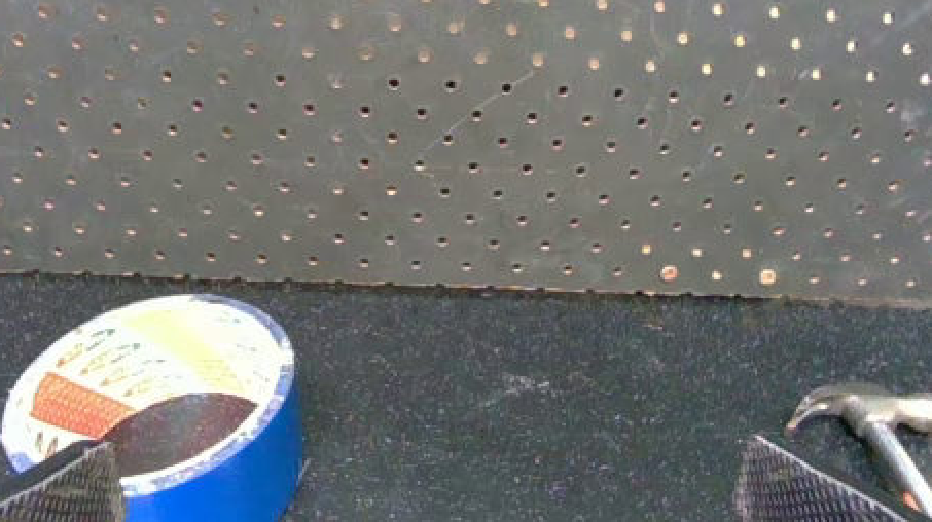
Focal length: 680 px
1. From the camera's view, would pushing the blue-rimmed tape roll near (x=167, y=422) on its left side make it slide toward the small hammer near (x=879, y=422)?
Yes
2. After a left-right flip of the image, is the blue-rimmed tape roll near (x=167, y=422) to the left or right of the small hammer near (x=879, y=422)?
Right
